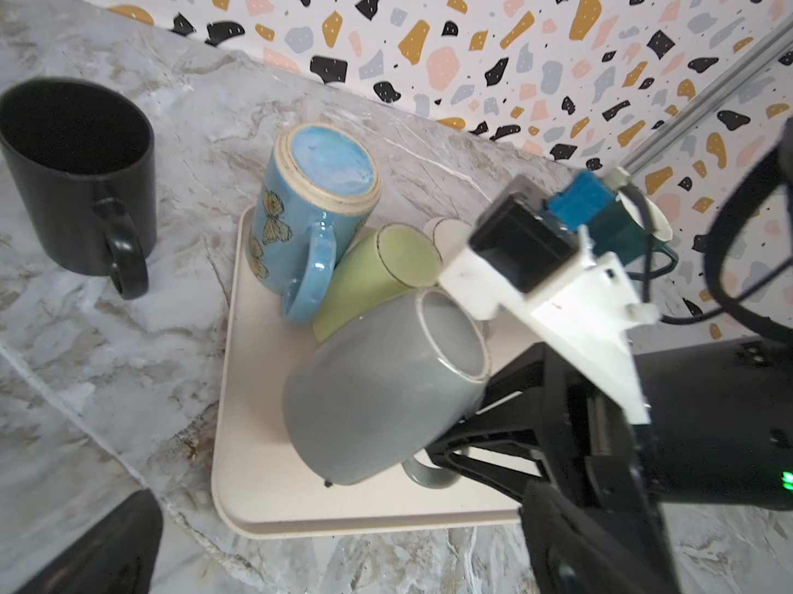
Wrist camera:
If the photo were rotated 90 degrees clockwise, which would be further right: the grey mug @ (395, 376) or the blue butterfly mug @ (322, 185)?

the blue butterfly mug

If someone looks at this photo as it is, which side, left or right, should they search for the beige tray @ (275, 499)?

left

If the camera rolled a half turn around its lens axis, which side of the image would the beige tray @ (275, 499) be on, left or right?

right

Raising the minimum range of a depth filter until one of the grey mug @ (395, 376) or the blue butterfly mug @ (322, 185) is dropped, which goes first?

the grey mug

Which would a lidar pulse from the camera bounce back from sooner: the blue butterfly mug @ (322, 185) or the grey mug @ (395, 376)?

the grey mug

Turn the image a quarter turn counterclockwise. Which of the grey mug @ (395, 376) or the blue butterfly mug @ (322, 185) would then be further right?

the grey mug

